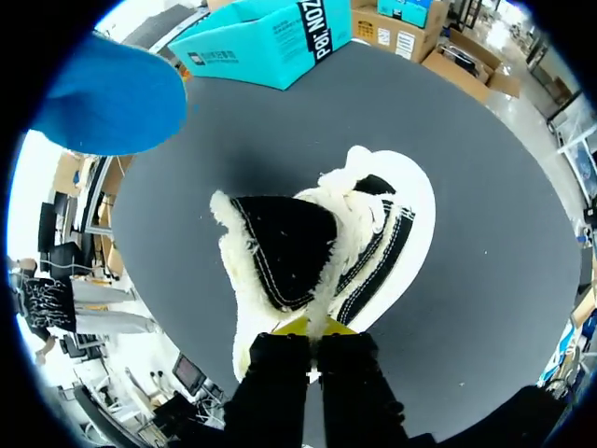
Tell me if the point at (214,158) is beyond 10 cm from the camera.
Yes

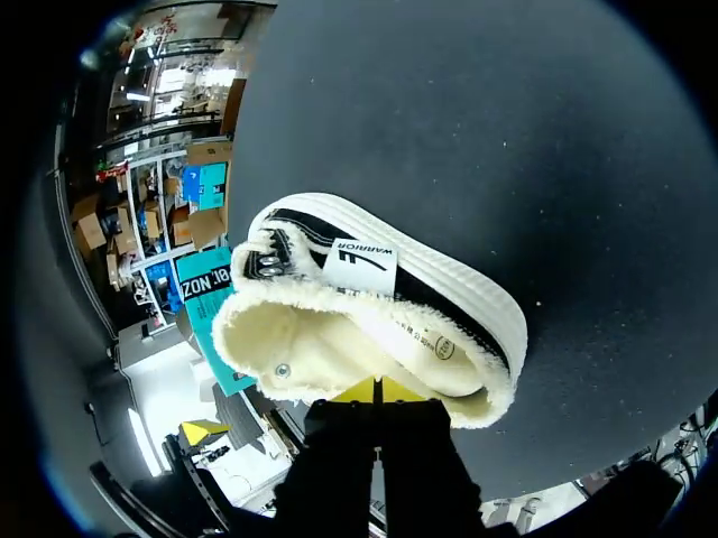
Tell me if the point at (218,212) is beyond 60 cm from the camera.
Yes

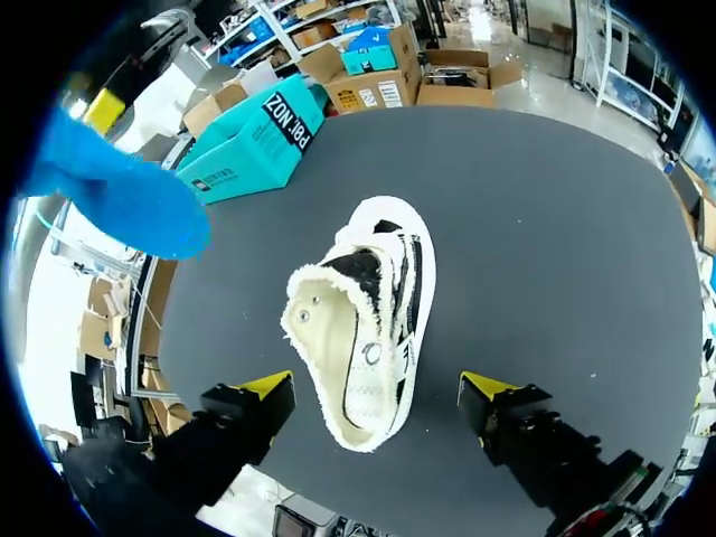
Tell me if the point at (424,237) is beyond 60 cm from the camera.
No

